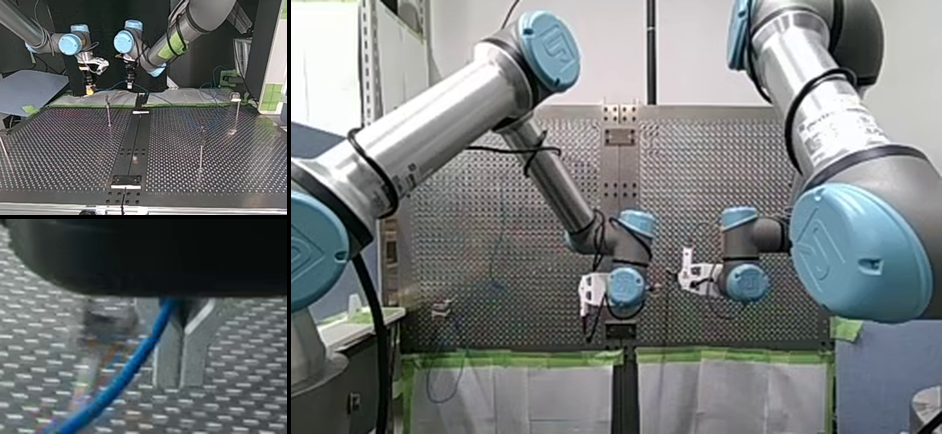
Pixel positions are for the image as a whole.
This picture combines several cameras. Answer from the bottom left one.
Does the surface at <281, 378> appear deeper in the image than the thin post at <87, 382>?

Yes.

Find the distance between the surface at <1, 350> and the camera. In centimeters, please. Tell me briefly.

The range from the camera to the surface at <1, 350> is 44.6 centimeters.

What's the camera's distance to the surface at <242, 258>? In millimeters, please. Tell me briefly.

In this image, the depth of the surface at <242, 258> is roughly 87 millimeters.

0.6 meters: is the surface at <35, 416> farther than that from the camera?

No.

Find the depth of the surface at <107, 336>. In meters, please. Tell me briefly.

Looking through the camera, the surface at <107, 336> is about 0.295 meters away.

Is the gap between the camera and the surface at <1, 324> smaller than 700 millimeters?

Yes.

